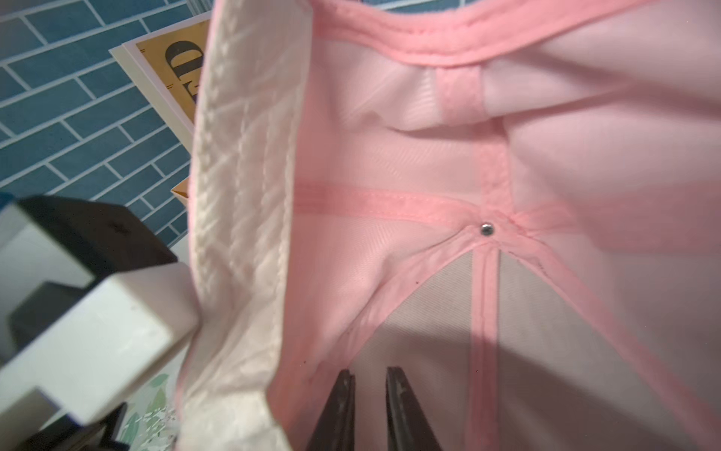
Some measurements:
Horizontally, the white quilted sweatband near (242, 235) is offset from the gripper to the left.
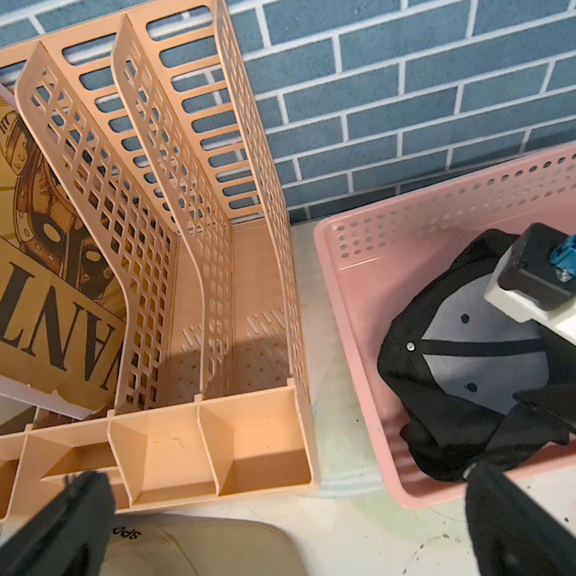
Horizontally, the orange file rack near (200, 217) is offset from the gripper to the left.
